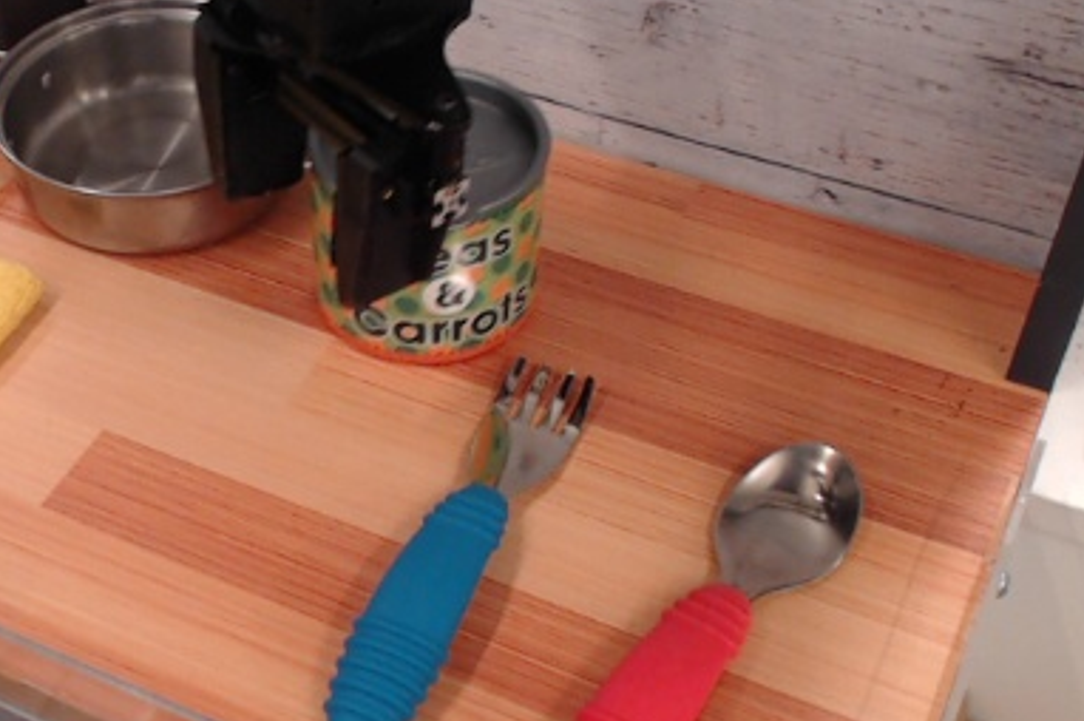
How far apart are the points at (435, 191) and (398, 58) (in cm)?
3.3
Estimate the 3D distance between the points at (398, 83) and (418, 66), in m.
0.009
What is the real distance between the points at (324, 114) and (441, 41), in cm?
3.6
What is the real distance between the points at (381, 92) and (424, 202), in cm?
2.8
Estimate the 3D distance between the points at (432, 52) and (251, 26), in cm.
6.2
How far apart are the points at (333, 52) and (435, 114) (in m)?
0.034
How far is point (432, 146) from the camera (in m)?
0.393
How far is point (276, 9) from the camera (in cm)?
41.1
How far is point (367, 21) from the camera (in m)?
0.403
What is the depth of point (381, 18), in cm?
40.5
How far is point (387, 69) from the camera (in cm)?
39.6
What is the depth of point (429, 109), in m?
0.384
